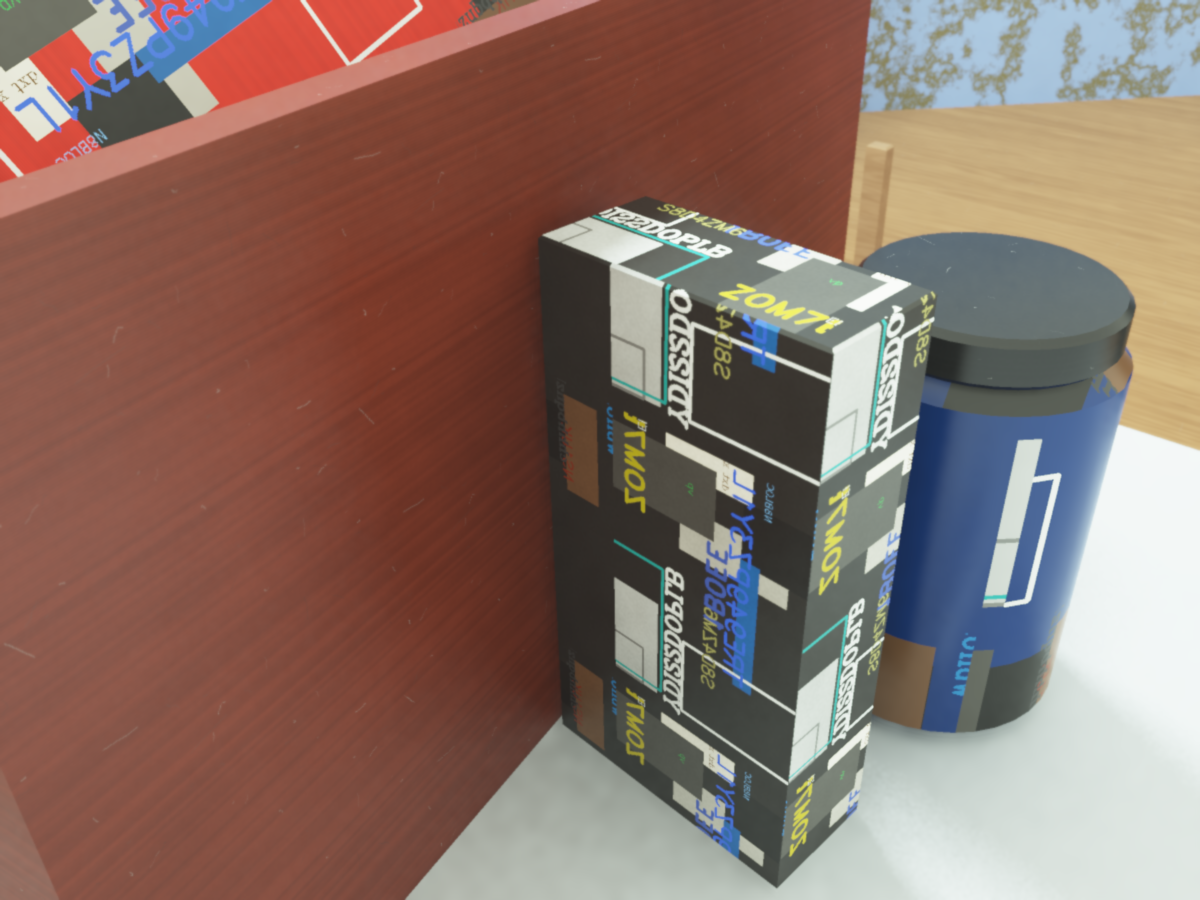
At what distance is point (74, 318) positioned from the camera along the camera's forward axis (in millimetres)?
178

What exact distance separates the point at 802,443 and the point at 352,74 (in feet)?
0.392

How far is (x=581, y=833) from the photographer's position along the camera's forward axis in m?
0.338

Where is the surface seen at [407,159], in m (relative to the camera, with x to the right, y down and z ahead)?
(-0.040, -0.060, 0.235)

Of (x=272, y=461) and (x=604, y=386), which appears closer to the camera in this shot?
(x=272, y=461)

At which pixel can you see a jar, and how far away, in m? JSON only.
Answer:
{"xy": [999, 471], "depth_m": 0.306}

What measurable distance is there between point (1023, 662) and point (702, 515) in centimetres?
13.7

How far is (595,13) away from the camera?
28.1 centimetres

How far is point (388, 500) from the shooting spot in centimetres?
26.2

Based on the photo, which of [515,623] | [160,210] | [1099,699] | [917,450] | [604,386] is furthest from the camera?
[1099,699]

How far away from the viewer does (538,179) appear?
279 mm

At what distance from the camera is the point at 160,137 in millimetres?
194

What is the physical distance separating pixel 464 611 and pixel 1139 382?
76.33 inches

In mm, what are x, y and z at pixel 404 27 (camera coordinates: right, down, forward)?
(-64, -137, 368)

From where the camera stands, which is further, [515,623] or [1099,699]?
[1099,699]

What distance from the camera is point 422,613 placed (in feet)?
0.943

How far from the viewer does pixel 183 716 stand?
0.732 ft

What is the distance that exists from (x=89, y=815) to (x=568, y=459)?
0.483 feet
